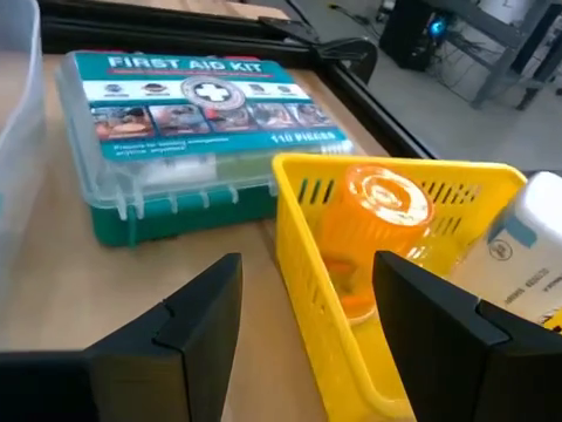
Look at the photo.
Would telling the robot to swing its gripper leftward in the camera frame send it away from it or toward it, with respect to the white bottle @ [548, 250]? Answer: away from it
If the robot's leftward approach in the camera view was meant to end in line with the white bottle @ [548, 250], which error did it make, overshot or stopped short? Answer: overshot
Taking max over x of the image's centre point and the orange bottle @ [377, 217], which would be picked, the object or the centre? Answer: the object
